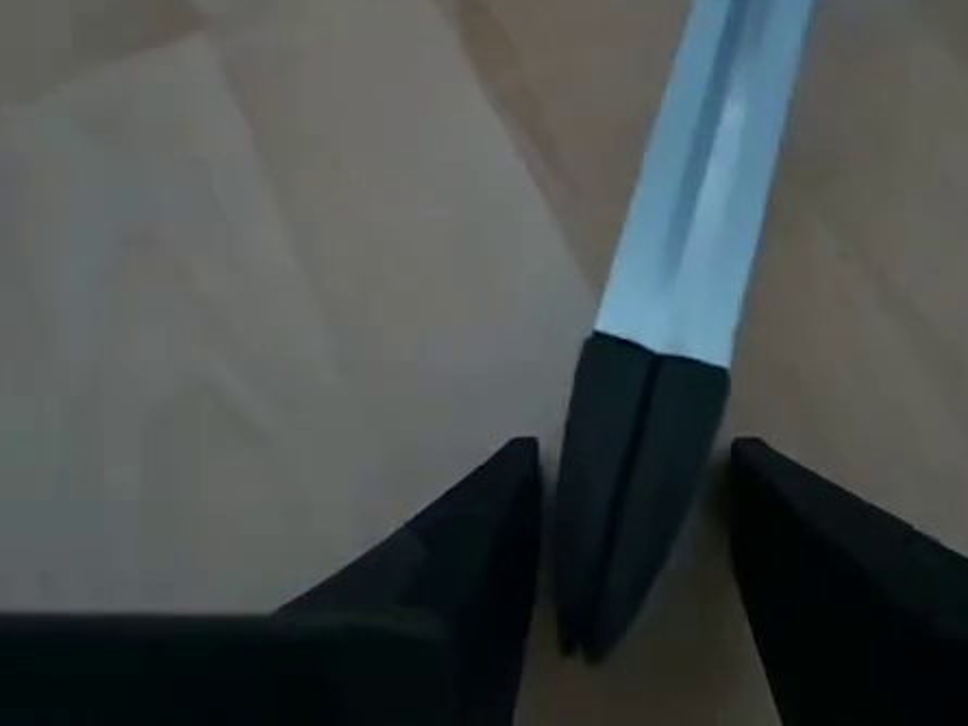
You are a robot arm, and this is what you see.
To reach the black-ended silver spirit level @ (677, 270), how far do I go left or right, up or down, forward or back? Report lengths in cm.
0.4 centimeters right; 3.2 centimeters up; 0.9 centimeters back
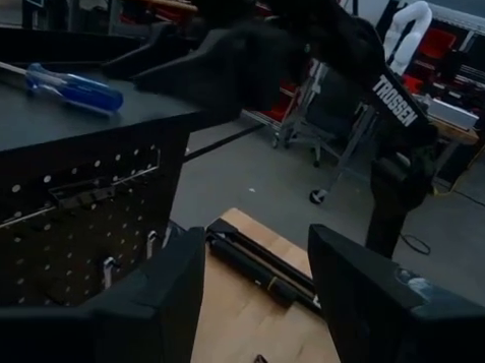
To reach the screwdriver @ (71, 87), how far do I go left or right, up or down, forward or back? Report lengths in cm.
16.5 centimeters left; 3.3 centimeters up; 24.4 centimeters forward
